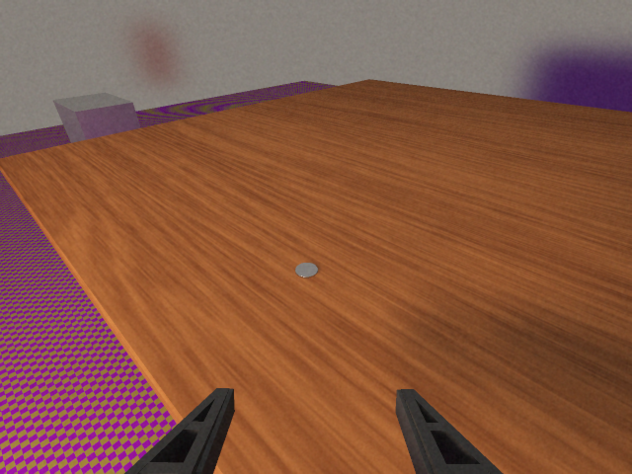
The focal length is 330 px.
So how far away from us is the surface at (225, 164) in this picture? Answer in inches. No need to be exact. Just the number.
21

the depth at the surface at (92, 389)? Answer in inches. No need to be exact. Just the number.
42

Which would the camera see as farther away: the surface at (396, 448) or the coin near (306, 270)?
coin near (306, 270)

Is the surface at (295, 310) nearer to the point the photo was taken from than the surface at (86, 155)? True or false?
true

What's the as-the-crow-flies distance from the surface at (92, 389) to the coin near (306, 270)? Answer in inches. No need to be exact. Just the number.
45

